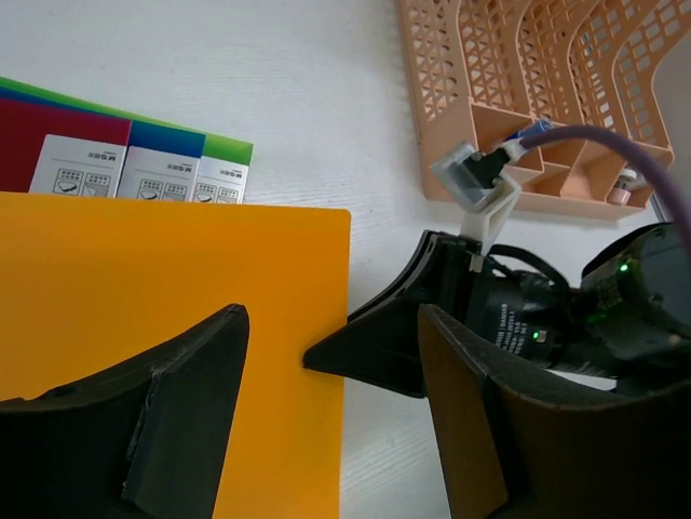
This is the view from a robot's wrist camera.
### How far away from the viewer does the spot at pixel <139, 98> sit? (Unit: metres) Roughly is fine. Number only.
0.36

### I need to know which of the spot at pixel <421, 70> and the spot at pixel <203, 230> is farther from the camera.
spot at pixel <421, 70>

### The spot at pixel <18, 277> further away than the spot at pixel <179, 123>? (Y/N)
N

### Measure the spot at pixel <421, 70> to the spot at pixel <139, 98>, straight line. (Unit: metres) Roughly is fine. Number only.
0.30

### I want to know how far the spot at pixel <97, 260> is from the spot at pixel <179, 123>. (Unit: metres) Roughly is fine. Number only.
0.18

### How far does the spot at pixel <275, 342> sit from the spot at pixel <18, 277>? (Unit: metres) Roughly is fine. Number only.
0.14

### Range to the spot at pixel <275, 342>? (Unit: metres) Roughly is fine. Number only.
0.27

